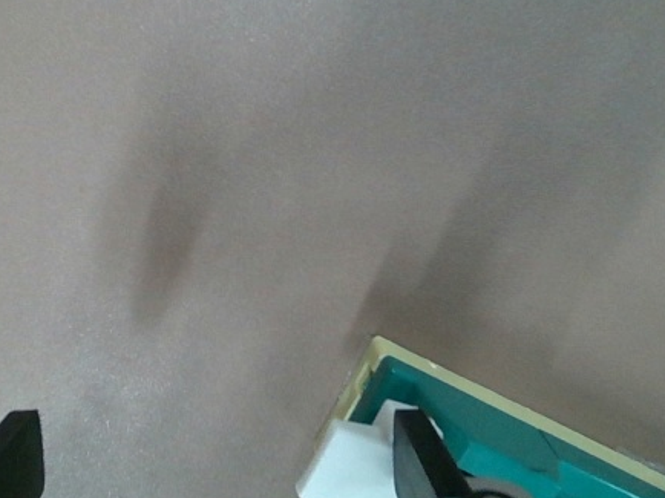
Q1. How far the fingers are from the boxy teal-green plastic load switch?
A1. 10.0cm

